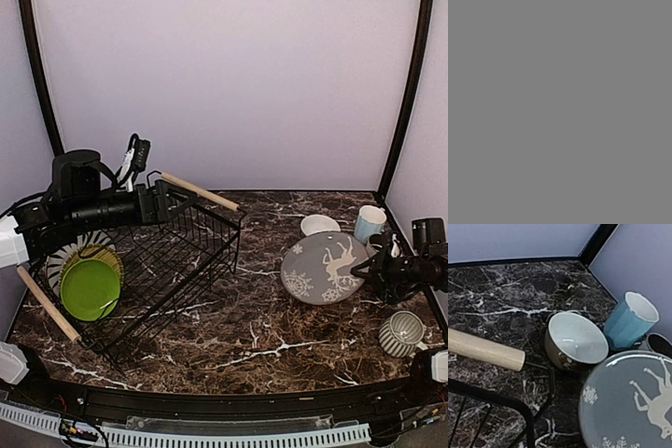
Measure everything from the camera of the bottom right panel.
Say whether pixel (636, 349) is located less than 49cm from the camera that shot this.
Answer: nope
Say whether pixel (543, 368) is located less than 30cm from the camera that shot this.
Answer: nope
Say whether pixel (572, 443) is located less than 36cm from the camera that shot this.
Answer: nope
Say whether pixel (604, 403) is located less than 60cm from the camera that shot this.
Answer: yep
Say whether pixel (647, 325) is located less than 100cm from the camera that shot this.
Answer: yep
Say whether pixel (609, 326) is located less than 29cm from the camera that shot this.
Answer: nope
